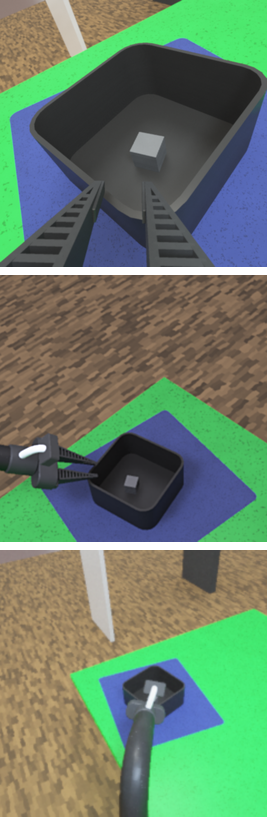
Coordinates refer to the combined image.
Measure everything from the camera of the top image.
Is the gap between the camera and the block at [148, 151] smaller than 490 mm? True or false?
True.

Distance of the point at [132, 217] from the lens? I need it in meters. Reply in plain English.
Looking through the camera, the point at [132, 217] is about 0.133 m away.

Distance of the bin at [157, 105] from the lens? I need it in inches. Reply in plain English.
The estimated depth of the bin at [157, 105] from the camera is 12.1 in.

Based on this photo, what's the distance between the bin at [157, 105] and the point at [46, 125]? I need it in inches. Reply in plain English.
Straight-line distance, the bin at [157, 105] to the point at [46, 125]: 5.9 in.

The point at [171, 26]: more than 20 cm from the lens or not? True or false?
True.

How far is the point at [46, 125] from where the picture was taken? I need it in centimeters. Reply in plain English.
The point at [46, 125] lies at roughly 23.0 cm from the camera.

